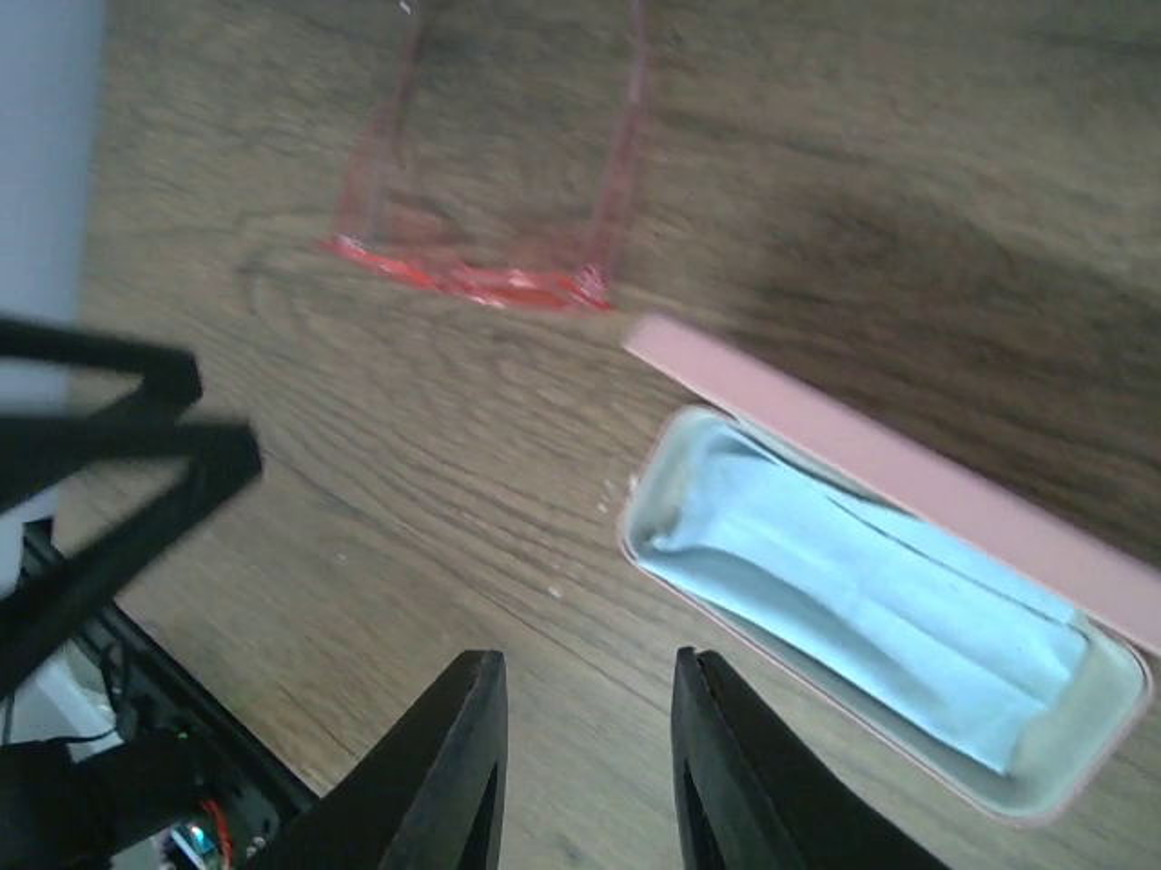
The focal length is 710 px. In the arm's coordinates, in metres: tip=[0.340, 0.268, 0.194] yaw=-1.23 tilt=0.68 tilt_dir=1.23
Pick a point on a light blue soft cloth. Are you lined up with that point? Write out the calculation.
Light blue soft cloth: at (936, 629)
Going straight down, the gripper lands at: (860, 525)
Offset right in the image ≈ 0.024 m
Offset up in the image ≈ -0.034 m
Image right, in the arm's axes = (cos(yaw), sin(yaw)) = (cos(-1.23), sin(-1.23)) = (0.334, -0.942)
Image up, in the arm's axes = (-sin(yaw), cos(yaw)) = (0.942, 0.334)
Move = offset right × image right + offset up × image up = 0.024 × (0.334, -0.942) + (-0.034) × (0.942, 0.334) = (-0.024, -0.034) m
Target = tip + move = (0.340, 0.268) + (-0.024, -0.034) = (0.316, 0.234) m
Length of the move = √((-0.024)² + (-0.034)²) = 0.042 m
Lined up (within 0.02 m)? 0.042 ≥ 0.02, so no
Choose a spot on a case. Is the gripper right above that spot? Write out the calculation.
Case: at (840, 444)
Going straight down, the gripper lands at: (860, 525)
Offset right in the image ≈ 0.011 m, after correcting for the viewing angle (in raw pixels, the point is left of the landing spot)
Offset up in the image ≈ 0.030 m
Image right, in the arm's axes = (cos(yaw), sin(yaw)) = (cos(-1.23), sin(-1.23)) = (0.334, -0.942)
Image up, in the arm's axes = (-sin(yaw), cos(yaw)) = (0.942, 0.334)
Move = offset right × image right + offset up × image up = 0.011 × (0.334, -0.942) + 0.030 × (0.942, 0.334) = (0.032, 0.000) m
Target = tip + move = (0.340, 0.268) + (0.032, 0.000) = (0.372, 0.268) m
Length of the move = √(0.032² + 0.000²) = 0.032 m
Lined up (within 0.02 m)? 0.032 ≥ 0.02, so no
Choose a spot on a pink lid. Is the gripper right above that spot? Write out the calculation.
Pink lid: at (1114, 588)
Going straight down, the gripper lands at: (860, 525)
Offset right in the image ≈ 0.064 m
Offset up in the image ≈ 0.003 m
Image right, in the arm's axes = (cos(yaw), sin(yaw)) = (cos(-1.23), sin(-1.23)) = (0.334, -0.942)
Image up, in the arm's axes = (-sin(yaw), cos(yaw)) = (0.942, 0.334)
Move = offset right × image right + offset up × image up = 0.064 × (0.334, -0.942) + 0.003 × (0.942, 0.334) = (0.024, -0.059) m
Target = tip + move = (0.340, 0.268) + (0.024, -0.059) = (0.364, 0.209) m
Length of the move = √(0.024² + (-0.059)²) = 0.064 m
Lined up (within 0.02 m)? 0.064 ≥ 0.02, so no
